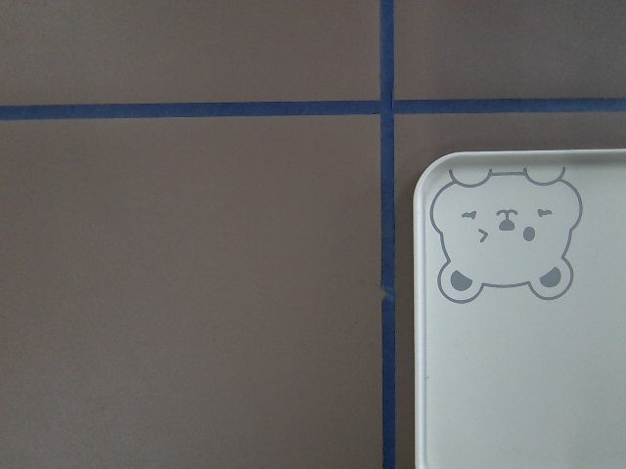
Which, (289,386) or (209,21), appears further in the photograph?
(289,386)

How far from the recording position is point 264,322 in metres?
0.336

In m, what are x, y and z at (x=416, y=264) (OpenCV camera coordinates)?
(0.075, 0.020, 0.330)

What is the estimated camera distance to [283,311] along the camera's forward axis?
336 mm

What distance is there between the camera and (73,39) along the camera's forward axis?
31.5cm

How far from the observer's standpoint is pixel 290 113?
1.064ft

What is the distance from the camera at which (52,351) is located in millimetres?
333

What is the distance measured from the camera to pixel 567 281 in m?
0.339

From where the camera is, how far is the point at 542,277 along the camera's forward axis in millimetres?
339

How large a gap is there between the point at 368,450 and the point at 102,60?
0.345 m

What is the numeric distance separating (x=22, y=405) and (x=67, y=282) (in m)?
0.099

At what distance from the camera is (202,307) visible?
33.4 cm

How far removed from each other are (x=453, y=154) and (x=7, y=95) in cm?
31.6

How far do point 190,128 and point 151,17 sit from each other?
0.080m

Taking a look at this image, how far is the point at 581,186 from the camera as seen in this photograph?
334 millimetres

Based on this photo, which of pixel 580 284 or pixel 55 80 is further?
pixel 580 284

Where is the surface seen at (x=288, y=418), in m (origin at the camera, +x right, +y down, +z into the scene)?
(-0.019, 0.137, 0.343)

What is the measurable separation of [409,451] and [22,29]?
414 mm

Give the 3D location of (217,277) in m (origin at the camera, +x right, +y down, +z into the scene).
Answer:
(-0.070, 0.030, 0.332)

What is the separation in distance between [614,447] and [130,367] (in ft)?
1.234
